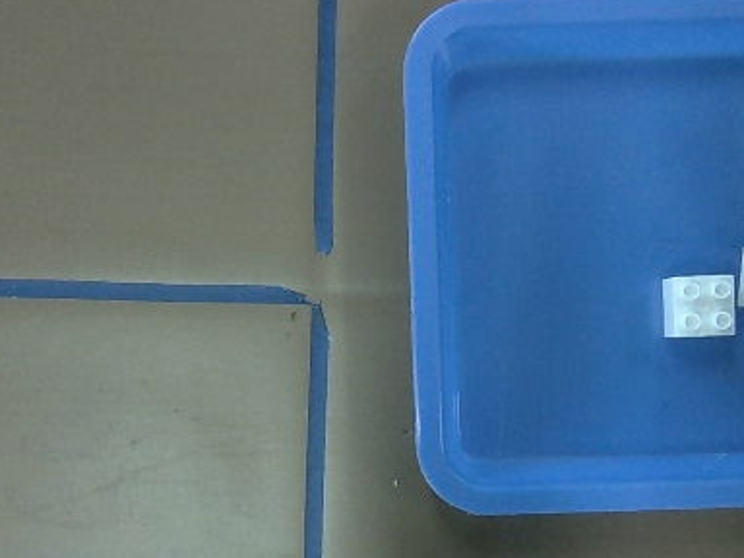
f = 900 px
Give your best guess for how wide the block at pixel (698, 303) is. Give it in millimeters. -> Around 36 millimeters
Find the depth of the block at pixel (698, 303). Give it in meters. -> Around 0.472 meters
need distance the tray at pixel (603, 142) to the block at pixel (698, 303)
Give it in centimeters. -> Around 10.1 centimeters
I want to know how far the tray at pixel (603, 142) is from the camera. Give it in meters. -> Around 0.489 meters
